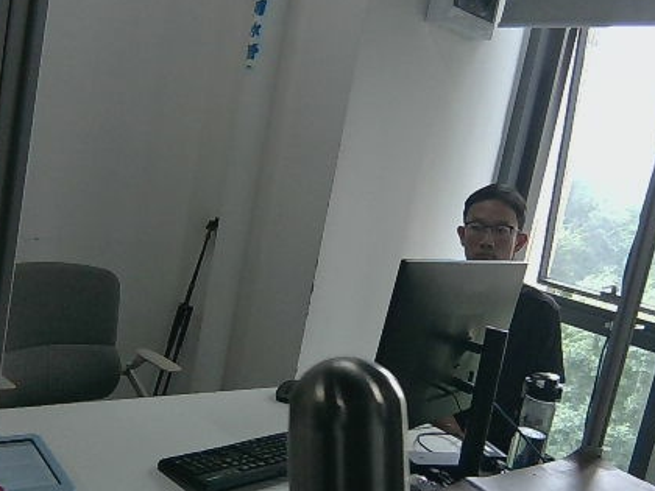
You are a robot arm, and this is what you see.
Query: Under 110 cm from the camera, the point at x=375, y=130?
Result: nope
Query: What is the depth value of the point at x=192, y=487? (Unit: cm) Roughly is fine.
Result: 120 cm
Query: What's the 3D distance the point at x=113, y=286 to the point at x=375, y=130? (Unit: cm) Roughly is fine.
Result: 107 cm
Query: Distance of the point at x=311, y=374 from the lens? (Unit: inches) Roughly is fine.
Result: 5 in
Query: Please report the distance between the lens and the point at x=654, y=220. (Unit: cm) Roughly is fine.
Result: 138 cm
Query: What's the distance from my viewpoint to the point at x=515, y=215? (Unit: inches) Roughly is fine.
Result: 85 in
